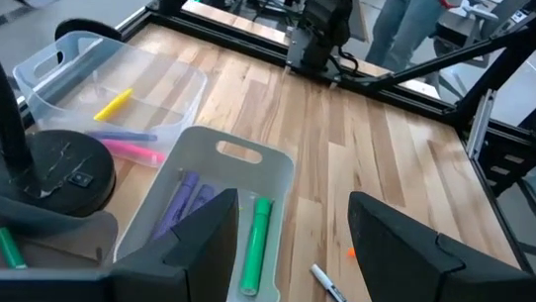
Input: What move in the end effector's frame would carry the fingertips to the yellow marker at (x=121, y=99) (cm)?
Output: Measured from the fingertips in the gripper frame, the yellow marker at (x=121, y=99) lies 23.5 centimeters left, 3.4 centimeters down and 37.6 centimeters forward.
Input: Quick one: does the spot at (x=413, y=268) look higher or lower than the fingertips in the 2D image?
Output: In the 2D image, the spot at (x=413, y=268) appears lower than the fingertips.
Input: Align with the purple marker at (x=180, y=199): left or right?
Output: Left, as far as I can tell.
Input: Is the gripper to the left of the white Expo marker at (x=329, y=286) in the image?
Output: Yes.
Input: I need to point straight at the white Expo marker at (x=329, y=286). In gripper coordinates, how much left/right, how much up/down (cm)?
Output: Move the gripper 5.6 centimeters right and 21.2 centimeters down.
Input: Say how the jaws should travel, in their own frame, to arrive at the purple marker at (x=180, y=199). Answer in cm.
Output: Using the gripper's own axes, the move from the fingertips to the purple marker at (x=180, y=199) is 11.5 centimeters left, 12.3 centimeters down and 23.1 centimeters forward.
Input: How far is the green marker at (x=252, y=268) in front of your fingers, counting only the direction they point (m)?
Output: About 0.178 meters.
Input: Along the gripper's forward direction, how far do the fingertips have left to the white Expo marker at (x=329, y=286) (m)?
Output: Approximately 0.192 meters.
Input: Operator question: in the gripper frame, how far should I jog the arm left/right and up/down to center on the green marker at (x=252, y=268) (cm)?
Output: The sideways and vertical offset from the gripper's axis to the green marker at (x=252, y=268) is 3.0 centimeters left and 17.5 centimeters down.
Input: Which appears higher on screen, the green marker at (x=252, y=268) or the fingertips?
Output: In the frame, the fingertips appear higher than the green marker at (x=252, y=268).
